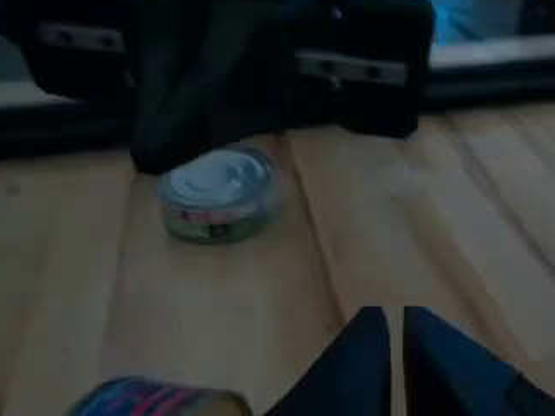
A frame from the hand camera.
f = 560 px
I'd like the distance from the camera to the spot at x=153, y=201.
Roughly 448mm.
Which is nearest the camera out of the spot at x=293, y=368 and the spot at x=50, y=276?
The spot at x=293, y=368.
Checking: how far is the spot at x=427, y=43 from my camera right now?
Roughly 227mm.
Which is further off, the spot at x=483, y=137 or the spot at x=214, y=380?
The spot at x=483, y=137.
